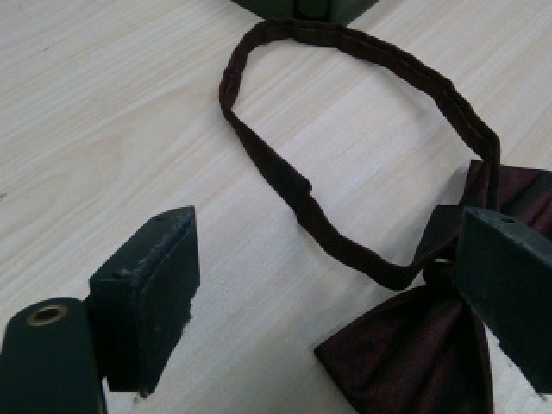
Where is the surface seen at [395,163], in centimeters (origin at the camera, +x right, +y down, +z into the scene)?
(5.7, -2.1, 17.4)

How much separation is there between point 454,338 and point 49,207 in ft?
0.58

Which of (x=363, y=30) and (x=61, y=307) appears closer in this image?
(x=61, y=307)

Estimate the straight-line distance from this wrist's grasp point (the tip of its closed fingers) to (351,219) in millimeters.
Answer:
51

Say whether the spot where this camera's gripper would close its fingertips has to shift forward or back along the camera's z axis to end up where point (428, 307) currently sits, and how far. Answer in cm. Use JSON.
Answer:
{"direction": "forward", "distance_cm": 2.1}

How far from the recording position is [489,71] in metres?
0.20

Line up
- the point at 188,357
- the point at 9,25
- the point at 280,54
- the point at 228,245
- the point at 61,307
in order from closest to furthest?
the point at 61,307, the point at 188,357, the point at 228,245, the point at 280,54, the point at 9,25

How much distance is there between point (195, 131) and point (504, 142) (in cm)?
15.2

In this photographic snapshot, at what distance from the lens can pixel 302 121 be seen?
0.19m

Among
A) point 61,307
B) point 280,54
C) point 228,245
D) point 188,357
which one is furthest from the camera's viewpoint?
point 280,54

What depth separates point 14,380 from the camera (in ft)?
0.17

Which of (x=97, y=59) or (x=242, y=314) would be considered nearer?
(x=242, y=314)

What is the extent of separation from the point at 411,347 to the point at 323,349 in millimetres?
30

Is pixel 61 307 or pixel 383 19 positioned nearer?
pixel 61 307

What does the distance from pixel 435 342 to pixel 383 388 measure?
0.02m

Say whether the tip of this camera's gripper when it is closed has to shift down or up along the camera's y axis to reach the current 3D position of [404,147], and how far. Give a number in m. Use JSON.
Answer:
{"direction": "up", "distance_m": 0.036}

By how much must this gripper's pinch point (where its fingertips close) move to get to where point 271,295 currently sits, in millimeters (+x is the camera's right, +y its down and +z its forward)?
(-17, 27, 35)

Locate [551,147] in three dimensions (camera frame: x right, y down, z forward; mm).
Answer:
(133, -29, 172)

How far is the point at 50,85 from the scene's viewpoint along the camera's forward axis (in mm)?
214

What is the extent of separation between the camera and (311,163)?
17.7 centimetres

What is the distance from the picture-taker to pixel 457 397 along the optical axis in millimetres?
119

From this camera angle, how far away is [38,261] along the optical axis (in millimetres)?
162

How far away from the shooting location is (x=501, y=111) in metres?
0.18

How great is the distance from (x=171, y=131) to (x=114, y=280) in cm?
13.6

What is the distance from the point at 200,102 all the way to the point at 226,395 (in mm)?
141

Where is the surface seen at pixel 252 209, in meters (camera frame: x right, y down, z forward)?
(-0.010, 0.001, 0.167)

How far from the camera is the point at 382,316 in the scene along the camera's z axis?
136 millimetres
